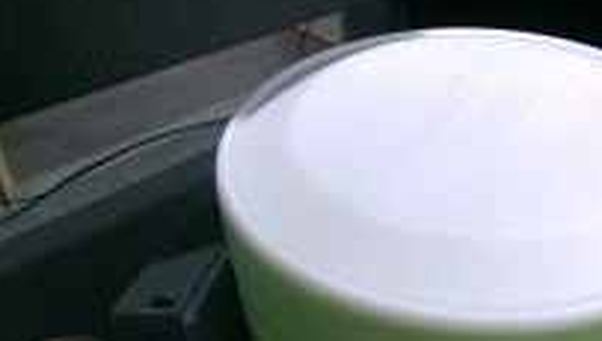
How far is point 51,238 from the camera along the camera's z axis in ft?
0.98

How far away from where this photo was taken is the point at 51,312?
0.26 meters

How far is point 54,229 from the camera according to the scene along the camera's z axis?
30.5 centimetres

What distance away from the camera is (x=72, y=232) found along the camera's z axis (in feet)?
0.99

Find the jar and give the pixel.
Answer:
[478, 268]

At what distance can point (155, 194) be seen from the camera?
0.32 m

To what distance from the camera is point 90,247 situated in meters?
0.29

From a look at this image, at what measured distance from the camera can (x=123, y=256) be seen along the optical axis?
11.17 inches
